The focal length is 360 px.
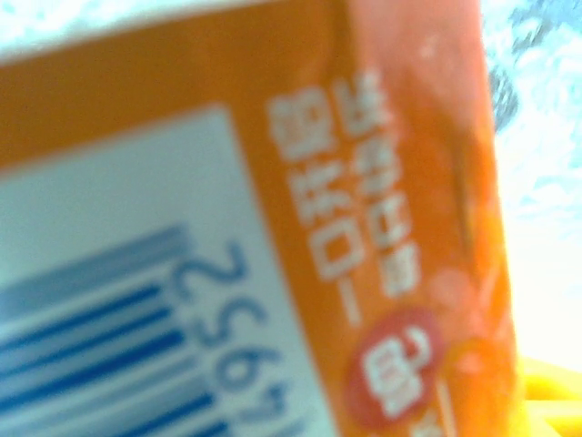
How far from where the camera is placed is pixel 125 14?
432mm

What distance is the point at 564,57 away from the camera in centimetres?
43.5

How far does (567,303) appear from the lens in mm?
312

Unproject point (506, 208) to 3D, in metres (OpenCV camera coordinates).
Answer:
(0.207, -0.010, 0.348)

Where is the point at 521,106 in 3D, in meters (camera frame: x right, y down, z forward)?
(0.257, -0.128, 0.401)

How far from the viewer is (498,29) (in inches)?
17.72

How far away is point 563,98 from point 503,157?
124mm

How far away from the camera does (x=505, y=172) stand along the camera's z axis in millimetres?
365

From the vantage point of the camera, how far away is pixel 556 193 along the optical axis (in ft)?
1.17

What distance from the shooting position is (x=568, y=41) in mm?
447

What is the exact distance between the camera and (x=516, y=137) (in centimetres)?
38.4

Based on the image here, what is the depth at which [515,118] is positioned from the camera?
39.3 cm

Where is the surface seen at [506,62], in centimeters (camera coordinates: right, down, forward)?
(25.5, -19.0, 42.8)
